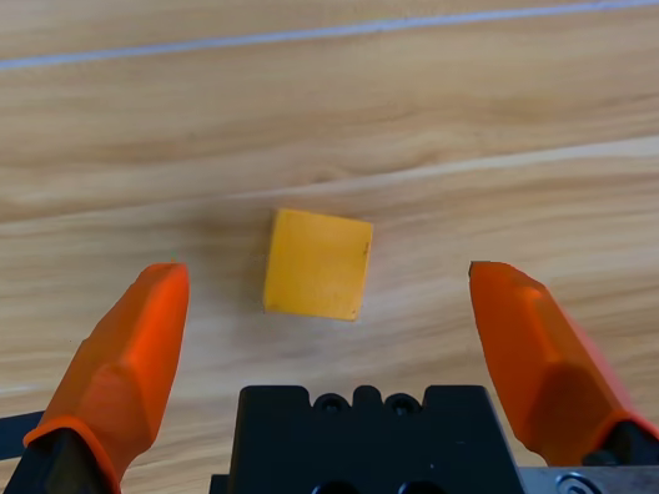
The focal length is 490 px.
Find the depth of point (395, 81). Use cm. 22.7
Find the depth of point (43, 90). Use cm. 20.4
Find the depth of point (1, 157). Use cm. 20.4
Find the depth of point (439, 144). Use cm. 23.3
